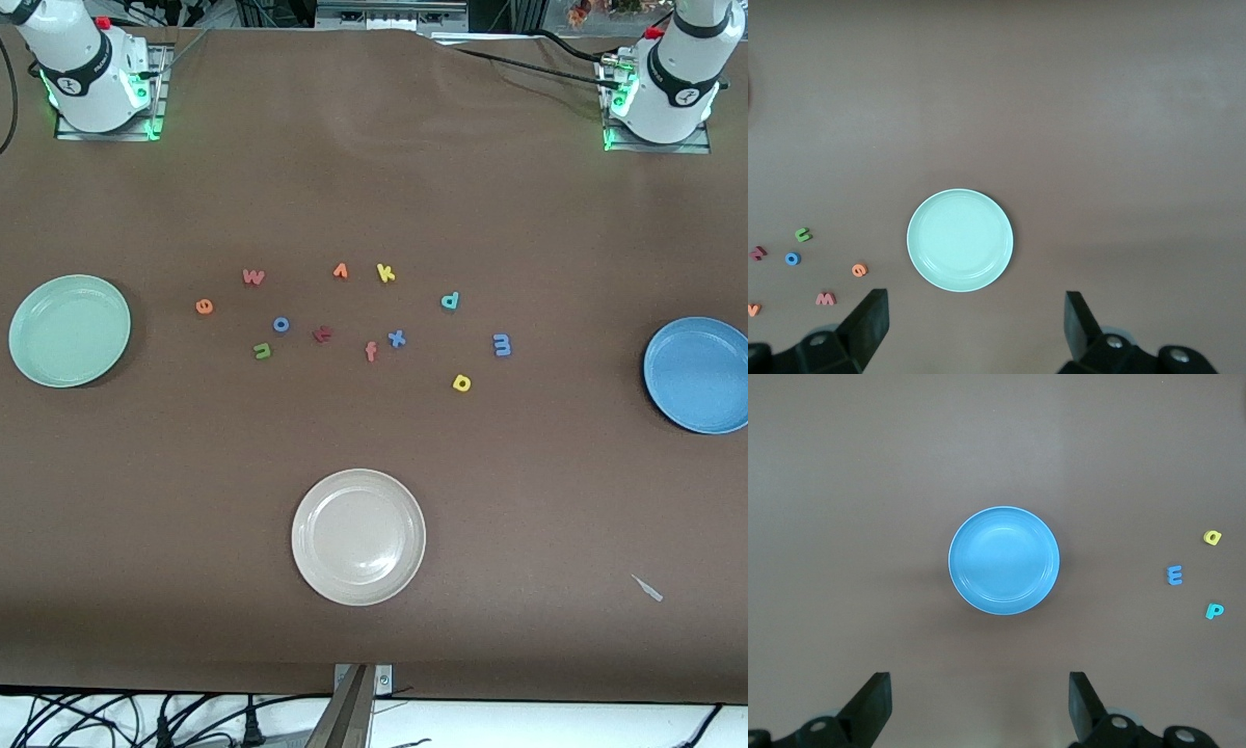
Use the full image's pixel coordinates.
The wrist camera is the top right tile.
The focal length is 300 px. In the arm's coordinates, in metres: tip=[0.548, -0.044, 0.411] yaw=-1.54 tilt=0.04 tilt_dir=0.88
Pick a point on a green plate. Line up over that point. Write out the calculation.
Green plate: at (961, 241)
Where the gripper would land: (997, 199)
Offset right in the picture ≈ -0.071 m
Offset up in the picture ≈ -0.079 m
Picture right, in the arm's axes = (cos(yaw), sin(yaw)) = (cos(-1.54), sin(-1.54)) = (0.031, -1.000)
Picture up, in the arm's axes = (-sin(yaw), cos(yaw)) = (1.000, 0.031)
Move = offset right · picture right + offset up · picture up = -0.071 · (0.031, -1.000) + (-0.079) · (1.000, 0.031) = (-0.081, 0.069) m
Goal = tip + move = (0.548, -0.044) + (-0.081, 0.069) = (0.467, 0.025) m
Distance to move = √((-0.081)² + 0.069²) = 0.106 m
Lined up before moving (within 0.02 m)? 0.106 ≥ 0.02, so no
